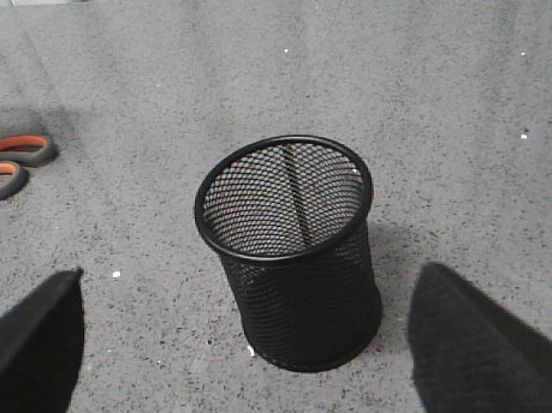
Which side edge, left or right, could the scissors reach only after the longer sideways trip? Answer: right
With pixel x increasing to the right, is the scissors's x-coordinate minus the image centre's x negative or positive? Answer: negative
